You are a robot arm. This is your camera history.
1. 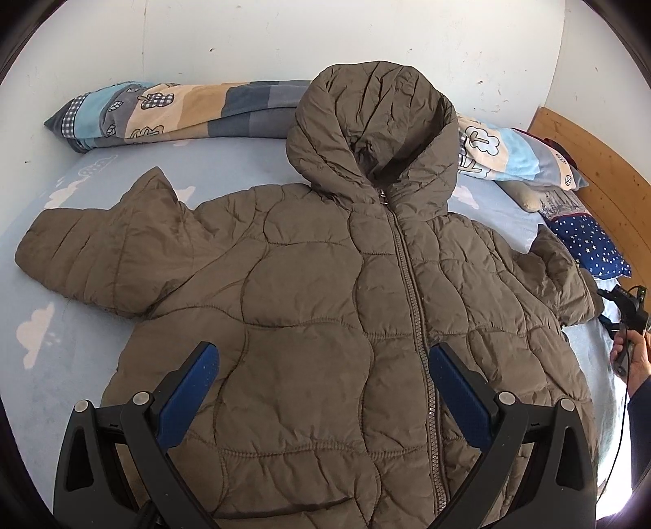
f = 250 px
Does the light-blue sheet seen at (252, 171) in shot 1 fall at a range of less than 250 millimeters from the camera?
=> no
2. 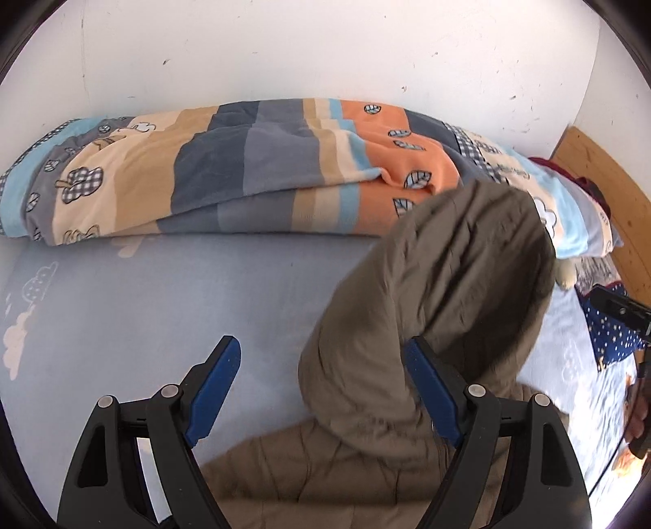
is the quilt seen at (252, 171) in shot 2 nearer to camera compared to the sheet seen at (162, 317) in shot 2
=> no
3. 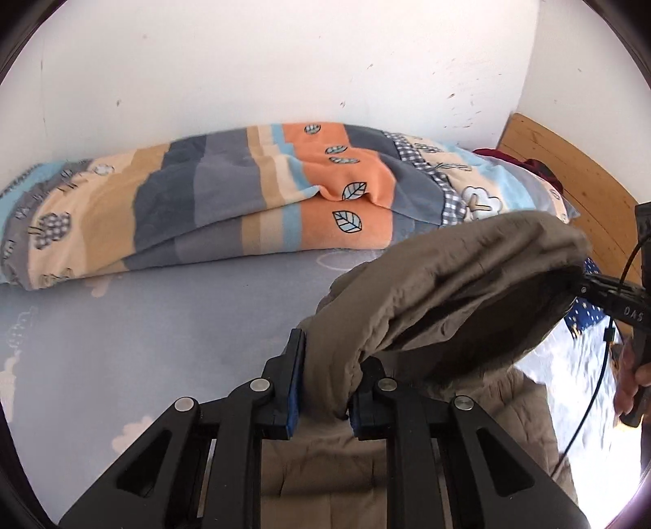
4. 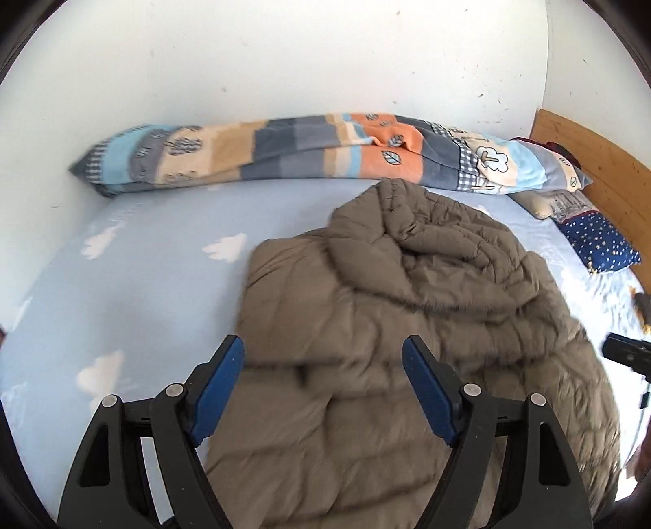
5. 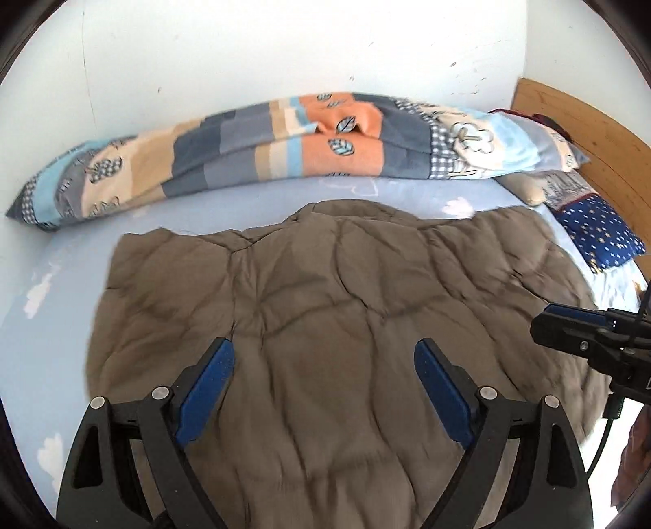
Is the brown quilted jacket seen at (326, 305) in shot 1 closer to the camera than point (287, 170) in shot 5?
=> yes
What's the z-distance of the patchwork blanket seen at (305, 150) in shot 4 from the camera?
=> about 563 millimeters
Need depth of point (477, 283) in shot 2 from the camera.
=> about 185 millimeters
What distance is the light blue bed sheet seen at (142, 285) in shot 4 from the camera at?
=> about 315 millimeters
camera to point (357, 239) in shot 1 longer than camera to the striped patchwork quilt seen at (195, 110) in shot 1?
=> no
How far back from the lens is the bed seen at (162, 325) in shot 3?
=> about 299 millimeters
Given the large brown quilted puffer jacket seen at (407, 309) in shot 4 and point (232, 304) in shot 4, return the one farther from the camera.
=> point (232, 304) in shot 4
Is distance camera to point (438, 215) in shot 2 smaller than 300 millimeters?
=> yes
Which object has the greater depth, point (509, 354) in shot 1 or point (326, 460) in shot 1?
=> point (509, 354) in shot 1
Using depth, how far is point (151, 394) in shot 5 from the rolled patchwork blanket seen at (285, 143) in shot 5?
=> about 477 millimeters
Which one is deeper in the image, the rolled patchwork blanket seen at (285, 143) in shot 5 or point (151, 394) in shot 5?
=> the rolled patchwork blanket seen at (285, 143) in shot 5
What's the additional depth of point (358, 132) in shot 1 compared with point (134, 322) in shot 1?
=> about 147 millimeters
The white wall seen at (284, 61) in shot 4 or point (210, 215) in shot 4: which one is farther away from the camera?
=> the white wall seen at (284, 61) in shot 4
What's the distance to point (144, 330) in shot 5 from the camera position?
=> about 139 millimeters
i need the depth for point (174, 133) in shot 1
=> about 469 millimeters
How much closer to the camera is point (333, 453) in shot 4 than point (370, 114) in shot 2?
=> 370 millimeters
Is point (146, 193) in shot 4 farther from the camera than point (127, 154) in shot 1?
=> yes
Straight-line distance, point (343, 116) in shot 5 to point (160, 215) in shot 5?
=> about 424 millimeters
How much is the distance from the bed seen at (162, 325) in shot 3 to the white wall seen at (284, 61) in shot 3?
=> about 708 millimeters
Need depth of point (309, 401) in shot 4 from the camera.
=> about 179 millimeters
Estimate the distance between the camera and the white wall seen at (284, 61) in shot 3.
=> about 509 millimeters
